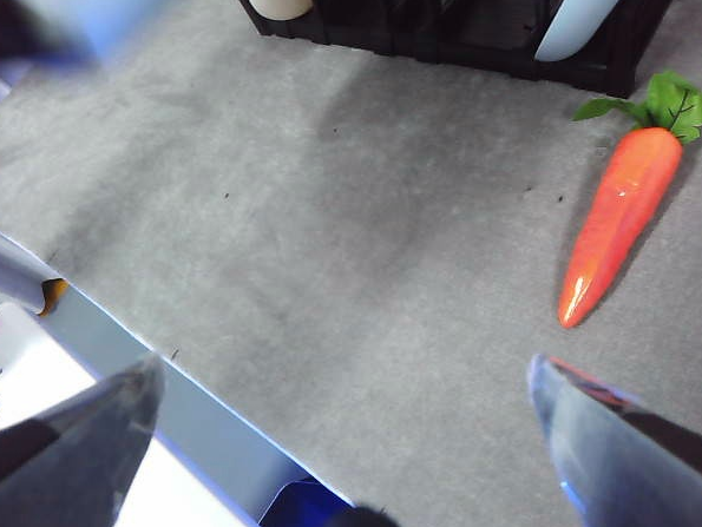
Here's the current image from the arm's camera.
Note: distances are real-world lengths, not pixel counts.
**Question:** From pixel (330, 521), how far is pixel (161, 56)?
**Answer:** about 68.7 centimeters

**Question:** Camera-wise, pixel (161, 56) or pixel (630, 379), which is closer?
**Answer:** pixel (630, 379)

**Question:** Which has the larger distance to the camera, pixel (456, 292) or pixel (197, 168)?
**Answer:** pixel (197, 168)

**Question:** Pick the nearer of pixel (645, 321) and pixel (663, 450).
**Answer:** pixel (663, 450)

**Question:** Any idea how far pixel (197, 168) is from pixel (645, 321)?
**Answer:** about 42.3 centimeters

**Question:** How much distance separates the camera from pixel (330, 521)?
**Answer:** about 9.2 centimeters

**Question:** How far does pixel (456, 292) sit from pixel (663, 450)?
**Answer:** about 29.4 centimeters

